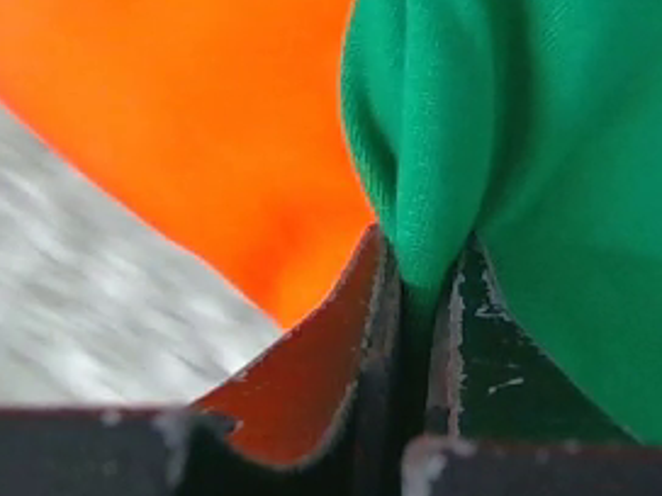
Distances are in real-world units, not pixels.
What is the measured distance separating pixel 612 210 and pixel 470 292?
0.045 metres

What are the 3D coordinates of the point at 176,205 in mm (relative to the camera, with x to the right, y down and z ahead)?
(-34, -10, 223)

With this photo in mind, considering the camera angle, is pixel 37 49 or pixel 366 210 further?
pixel 37 49

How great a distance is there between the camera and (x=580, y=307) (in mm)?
148

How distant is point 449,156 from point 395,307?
0.020 metres

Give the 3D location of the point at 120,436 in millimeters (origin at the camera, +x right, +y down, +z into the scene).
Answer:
(-7, 7, 36)

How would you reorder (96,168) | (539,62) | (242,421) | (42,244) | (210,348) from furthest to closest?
(42,244) > (210,348) > (96,168) > (539,62) > (242,421)

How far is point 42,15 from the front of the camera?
0.801ft

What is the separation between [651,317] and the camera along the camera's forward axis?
0.492ft

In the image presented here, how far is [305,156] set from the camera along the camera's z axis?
200 mm

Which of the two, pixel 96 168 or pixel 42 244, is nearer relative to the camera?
pixel 96 168

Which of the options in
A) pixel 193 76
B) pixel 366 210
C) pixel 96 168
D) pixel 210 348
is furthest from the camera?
pixel 210 348

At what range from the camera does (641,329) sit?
15.0cm

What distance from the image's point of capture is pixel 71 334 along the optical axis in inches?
12.70

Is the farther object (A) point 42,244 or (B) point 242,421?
(A) point 42,244

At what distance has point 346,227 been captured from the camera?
198 mm

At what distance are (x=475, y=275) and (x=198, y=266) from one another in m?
0.175

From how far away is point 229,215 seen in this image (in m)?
0.214

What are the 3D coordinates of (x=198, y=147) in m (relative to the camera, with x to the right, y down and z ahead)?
(-0.029, -0.023, 0.216)

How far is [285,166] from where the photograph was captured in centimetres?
20.3

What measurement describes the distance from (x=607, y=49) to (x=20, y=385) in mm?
262

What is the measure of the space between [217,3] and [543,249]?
10.2 cm
